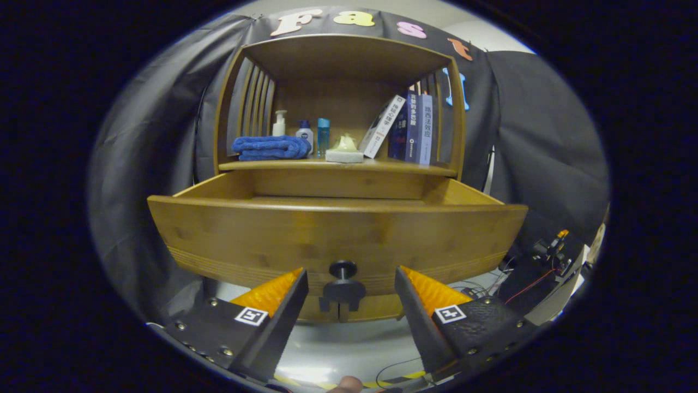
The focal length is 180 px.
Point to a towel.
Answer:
(270, 147)

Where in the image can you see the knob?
[343, 268]

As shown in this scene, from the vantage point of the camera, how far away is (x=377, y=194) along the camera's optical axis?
0.481 m

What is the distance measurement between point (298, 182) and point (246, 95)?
1.077ft

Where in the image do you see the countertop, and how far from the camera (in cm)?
(381, 165), 34.6 cm

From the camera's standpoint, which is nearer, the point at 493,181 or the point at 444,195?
the point at 444,195

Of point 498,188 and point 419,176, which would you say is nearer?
point 419,176

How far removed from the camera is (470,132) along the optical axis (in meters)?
0.713

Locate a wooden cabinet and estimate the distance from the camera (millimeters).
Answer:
(338, 109), 594 millimeters

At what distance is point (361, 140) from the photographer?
64.2 centimetres

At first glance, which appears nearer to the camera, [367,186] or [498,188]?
[367,186]

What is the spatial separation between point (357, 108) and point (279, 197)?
480 mm

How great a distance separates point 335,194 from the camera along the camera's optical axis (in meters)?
0.470

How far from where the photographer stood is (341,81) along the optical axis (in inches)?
21.55

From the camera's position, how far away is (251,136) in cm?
44.2

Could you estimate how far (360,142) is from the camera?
0.643 meters

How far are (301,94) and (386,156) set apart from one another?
0.444 meters

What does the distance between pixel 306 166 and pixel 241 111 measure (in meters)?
0.277

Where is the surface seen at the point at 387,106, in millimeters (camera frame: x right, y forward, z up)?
(112, 475, 351)

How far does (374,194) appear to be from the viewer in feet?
1.577

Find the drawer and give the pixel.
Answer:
[337, 236]

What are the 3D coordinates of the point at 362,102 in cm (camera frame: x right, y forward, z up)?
(3.9, 59.2, 45.1)
